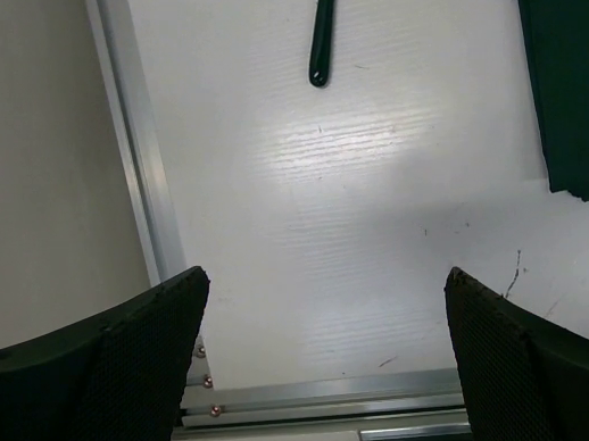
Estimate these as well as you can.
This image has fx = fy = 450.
Question: Can you see the metal rail?
Answer: Yes

Question: How deep is the dark handle relative to the fingertips, in the gripper's pointing direction (centimetres)? It may not be in the frame, in which case answer 'not visible'.
Answer: 22.9

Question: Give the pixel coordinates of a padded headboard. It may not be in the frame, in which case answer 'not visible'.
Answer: not visible

